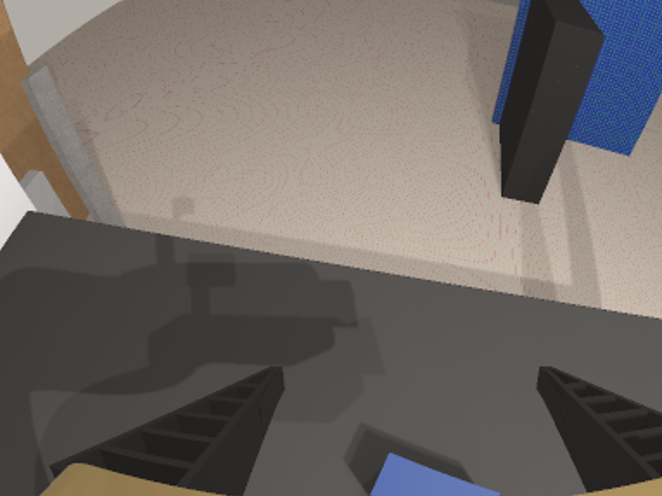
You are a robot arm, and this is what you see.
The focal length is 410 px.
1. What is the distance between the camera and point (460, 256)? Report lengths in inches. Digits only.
60.2
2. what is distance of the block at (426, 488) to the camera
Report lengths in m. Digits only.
0.216
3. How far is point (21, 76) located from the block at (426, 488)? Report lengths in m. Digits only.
1.868
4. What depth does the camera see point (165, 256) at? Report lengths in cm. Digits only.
39.8
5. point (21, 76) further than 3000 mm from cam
no
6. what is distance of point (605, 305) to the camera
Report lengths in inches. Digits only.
52.6
